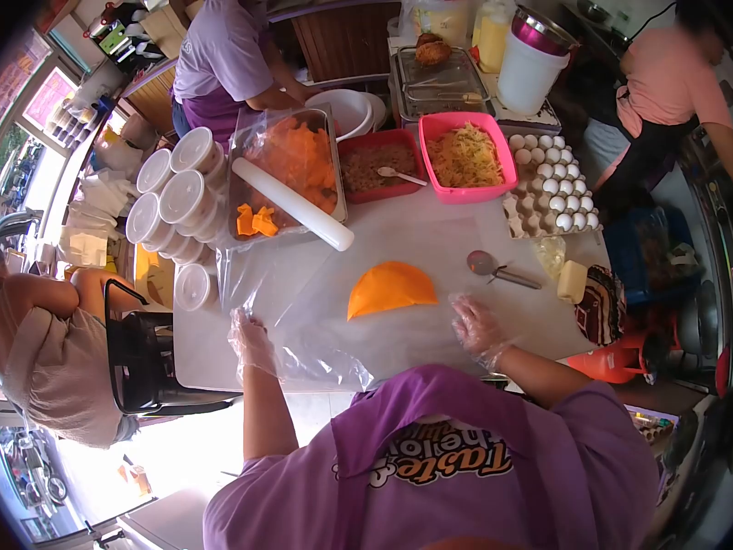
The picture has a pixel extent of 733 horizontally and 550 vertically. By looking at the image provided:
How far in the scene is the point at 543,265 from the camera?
1.821ft

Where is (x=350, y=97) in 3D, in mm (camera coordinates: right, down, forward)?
(-58, -603, 814)

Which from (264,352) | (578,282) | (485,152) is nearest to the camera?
(264,352)

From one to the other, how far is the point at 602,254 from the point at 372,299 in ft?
2.005

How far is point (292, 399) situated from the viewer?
1.279 m

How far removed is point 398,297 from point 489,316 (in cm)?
19.0

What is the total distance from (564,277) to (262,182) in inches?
26.89

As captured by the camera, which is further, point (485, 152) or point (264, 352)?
point (485, 152)

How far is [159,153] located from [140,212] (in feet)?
0.492

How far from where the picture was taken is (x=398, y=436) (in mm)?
243

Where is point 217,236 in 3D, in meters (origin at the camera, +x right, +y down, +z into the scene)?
(-0.314, -0.082, 0.528)

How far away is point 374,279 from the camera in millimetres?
587

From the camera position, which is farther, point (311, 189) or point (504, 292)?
point (311, 189)

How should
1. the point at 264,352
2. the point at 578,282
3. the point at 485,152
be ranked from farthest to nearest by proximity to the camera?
the point at 485,152
the point at 578,282
the point at 264,352

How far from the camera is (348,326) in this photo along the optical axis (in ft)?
1.921

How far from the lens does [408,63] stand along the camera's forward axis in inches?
26.38

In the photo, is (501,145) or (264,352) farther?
(501,145)

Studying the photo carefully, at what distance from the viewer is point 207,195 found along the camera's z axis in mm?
485

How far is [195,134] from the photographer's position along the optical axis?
1.550 ft

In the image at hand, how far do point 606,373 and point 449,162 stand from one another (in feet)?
3.373

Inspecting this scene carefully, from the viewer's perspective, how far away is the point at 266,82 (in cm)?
55.6

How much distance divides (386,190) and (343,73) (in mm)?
856

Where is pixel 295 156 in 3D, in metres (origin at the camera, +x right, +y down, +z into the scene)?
(-0.148, -0.246, 0.537)
